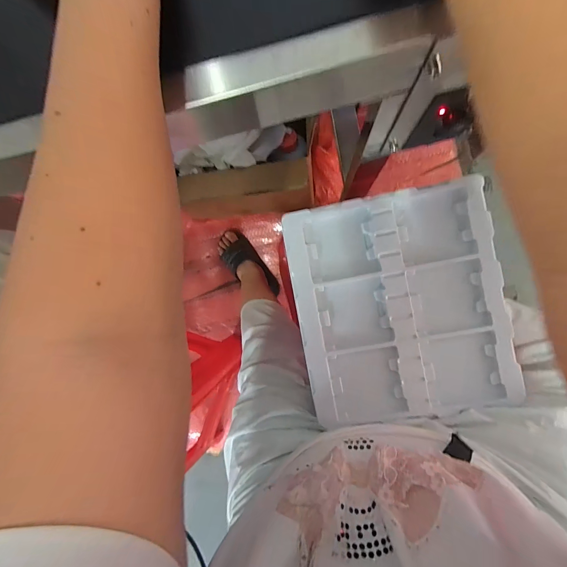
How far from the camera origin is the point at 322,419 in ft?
1.39

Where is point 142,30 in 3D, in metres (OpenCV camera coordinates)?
(-0.075, -0.136, 0.159)

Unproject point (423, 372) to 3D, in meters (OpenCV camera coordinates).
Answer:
(0.194, 0.122, 0.409)

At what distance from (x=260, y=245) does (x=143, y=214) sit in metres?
0.79

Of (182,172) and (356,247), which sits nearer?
(356,247)

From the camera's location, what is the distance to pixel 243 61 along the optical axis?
246 mm

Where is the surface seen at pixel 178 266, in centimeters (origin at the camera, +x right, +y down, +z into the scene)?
(-6.4, -1.0, 18.1)

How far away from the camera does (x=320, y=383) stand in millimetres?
426

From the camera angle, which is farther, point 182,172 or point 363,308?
point 182,172

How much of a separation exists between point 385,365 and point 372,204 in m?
0.23

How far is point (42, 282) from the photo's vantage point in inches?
5.12

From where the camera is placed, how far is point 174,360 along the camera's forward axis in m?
0.17

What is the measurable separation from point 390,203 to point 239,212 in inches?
18.94

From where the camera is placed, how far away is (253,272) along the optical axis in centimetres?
87.1

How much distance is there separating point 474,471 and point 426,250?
0.888 feet

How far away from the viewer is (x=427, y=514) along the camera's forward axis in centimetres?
18.5

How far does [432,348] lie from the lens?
41.5cm

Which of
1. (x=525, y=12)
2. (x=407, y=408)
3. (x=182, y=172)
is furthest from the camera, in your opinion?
(x=182, y=172)

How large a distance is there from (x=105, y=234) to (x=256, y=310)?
0.60 metres

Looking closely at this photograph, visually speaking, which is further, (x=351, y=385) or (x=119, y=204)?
(x=351, y=385)

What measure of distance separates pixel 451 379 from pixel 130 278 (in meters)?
0.43

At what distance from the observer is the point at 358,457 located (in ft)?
0.77

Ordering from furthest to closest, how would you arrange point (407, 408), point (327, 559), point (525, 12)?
point (407, 408)
point (327, 559)
point (525, 12)
